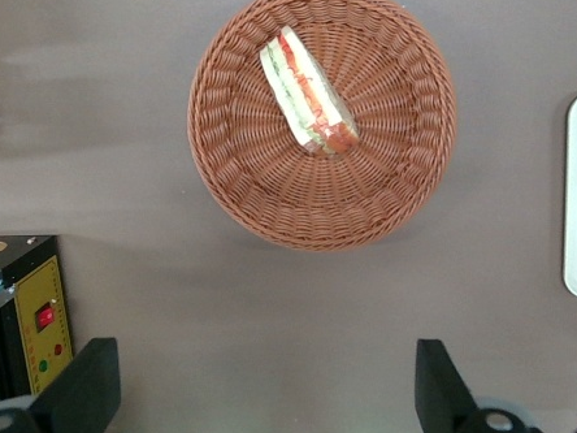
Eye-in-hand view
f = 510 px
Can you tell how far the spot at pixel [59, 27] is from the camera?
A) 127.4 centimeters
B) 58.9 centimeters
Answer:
B
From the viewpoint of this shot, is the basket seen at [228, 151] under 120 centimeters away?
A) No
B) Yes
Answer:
B
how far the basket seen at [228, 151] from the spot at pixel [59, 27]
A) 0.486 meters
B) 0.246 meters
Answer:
B
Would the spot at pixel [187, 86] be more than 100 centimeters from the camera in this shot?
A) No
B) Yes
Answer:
A
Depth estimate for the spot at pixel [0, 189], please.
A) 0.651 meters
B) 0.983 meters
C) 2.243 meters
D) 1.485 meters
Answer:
A
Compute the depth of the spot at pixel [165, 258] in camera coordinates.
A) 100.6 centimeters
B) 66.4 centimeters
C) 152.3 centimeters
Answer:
B
